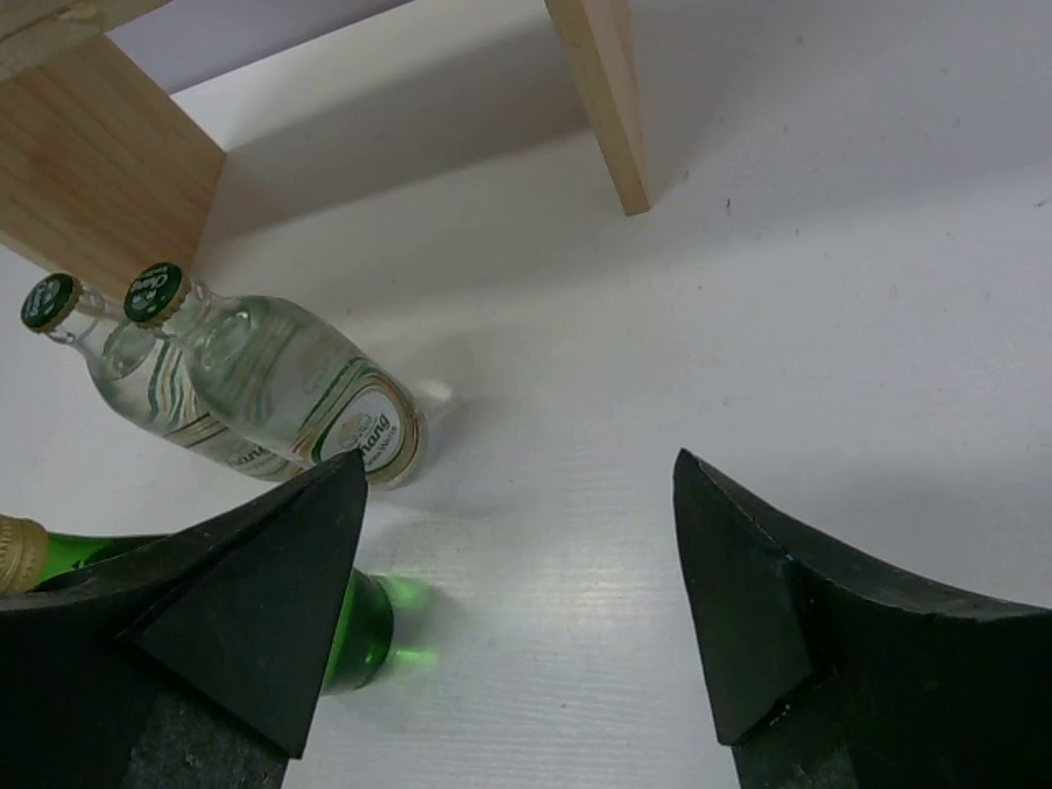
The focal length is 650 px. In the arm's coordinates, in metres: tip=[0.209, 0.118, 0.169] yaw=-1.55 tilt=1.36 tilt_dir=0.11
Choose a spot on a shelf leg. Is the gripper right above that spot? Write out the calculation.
Shelf leg: pixel (599, 99)
Spot straight below the gripper: (671, 590)
Error right in the image ~ 0.001 m
Error up in the image ~ 0.224 m
Image right, in the arm's axes = (cos(yaw), sin(yaw)) = (cos(-1.55), sin(-1.55)) = (0.021, -1.000)
Image up, in the arm's axes = (-sin(yaw), cos(yaw)) = (1.000, 0.021)
Move = error right * image right + error up * image up = 0.001 * (0.021, -1.000) + 0.224 * (1.000, 0.021) = (0.224, 0.004) m
Target = tip + move = (0.209, 0.118) + (0.224, 0.004) = (0.433, 0.122) m
Length of the move = sqrt(0.224**2 + 0.004**2) = 0.224 m
Lined up (within 0.02 m)? 0.224 >= 0.02, so no
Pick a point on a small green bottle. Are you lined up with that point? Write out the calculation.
Small green bottle: pixel (354, 635)
Spot straight below the gripper: (671, 590)
Error right in the image ~ -0.140 m
Error up in the image ~ -0.018 m
Image right, in the arm's axes = (cos(yaw), sin(yaw)) = (cos(-1.55), sin(-1.55)) = (0.021, -1.000)
Image up, in the arm's axes = (-sin(yaw), cos(yaw)) = (1.000, 0.021)
Move = error right * image right + error up * image up = -0.140 * (0.021, -1.000) + (-0.018) * (1.000, 0.021) = (-0.021, 0.140) m
Target = tip + move = (0.209, 0.118) + (-0.021, 0.140) = (0.188, 0.258) m
Length of the move = sqrt((-0.021)**2 + 0.140**2) = 0.142 m
Lined up (within 0.02 m)? 0.142 >= 0.02, so no
